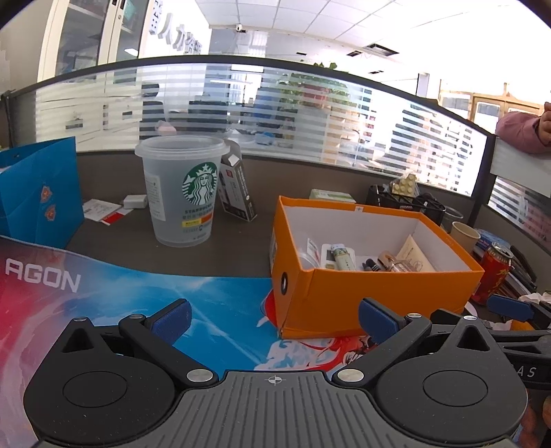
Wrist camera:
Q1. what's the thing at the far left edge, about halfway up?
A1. It's a blue open-topped box or bin.

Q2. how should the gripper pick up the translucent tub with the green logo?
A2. Grip it gently by the rim or sides so the thin plastic doesn't get crushed.

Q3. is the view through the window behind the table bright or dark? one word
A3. Bright

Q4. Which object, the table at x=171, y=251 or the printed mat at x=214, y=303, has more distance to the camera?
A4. The table

